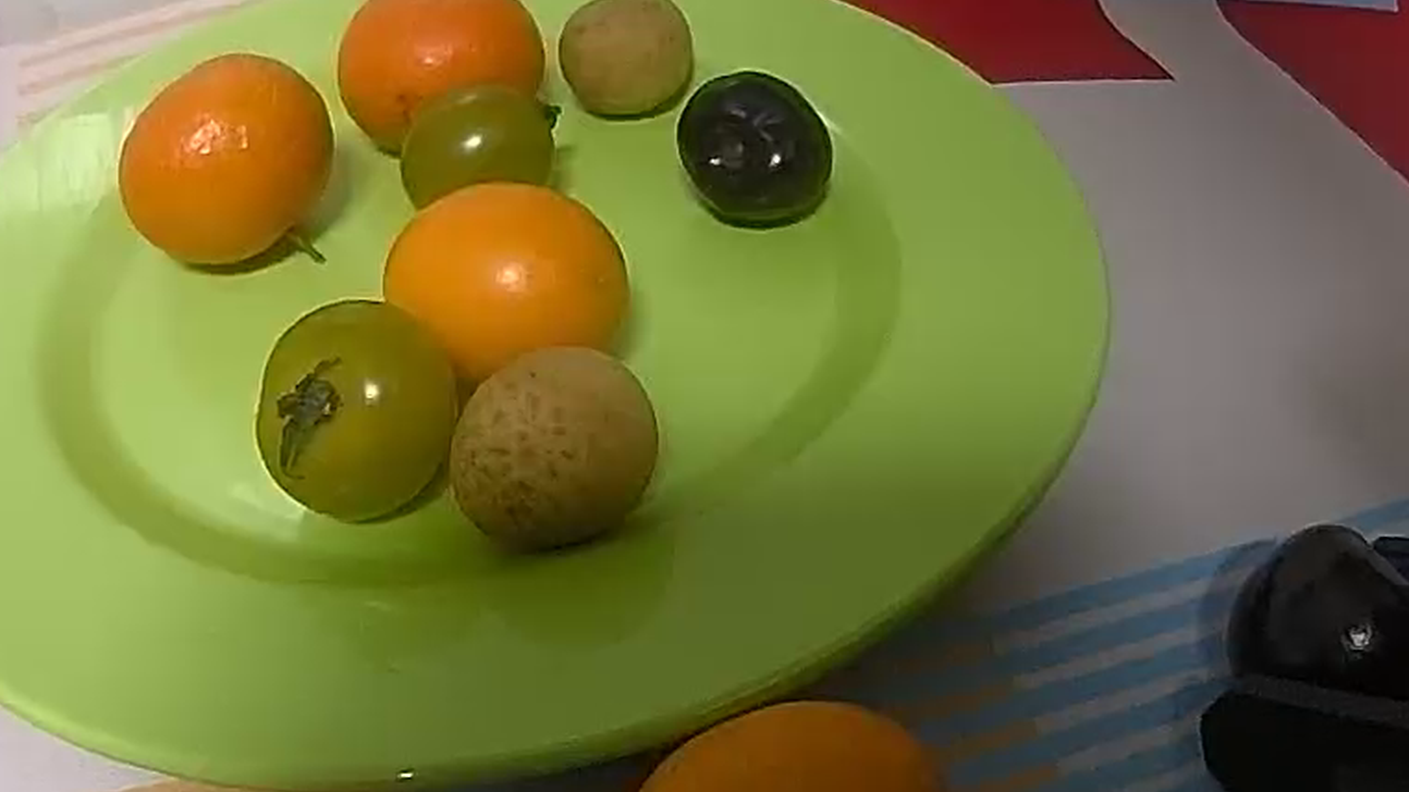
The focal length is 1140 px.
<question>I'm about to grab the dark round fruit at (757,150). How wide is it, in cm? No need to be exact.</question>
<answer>3 cm</answer>
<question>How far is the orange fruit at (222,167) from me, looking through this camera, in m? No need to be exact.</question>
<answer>0.16 m</answer>
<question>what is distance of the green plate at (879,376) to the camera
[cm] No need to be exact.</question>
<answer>17 cm</answer>
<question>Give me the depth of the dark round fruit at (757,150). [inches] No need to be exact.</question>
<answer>7 in</answer>
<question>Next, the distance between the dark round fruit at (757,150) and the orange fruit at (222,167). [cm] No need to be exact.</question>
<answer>9 cm</answer>
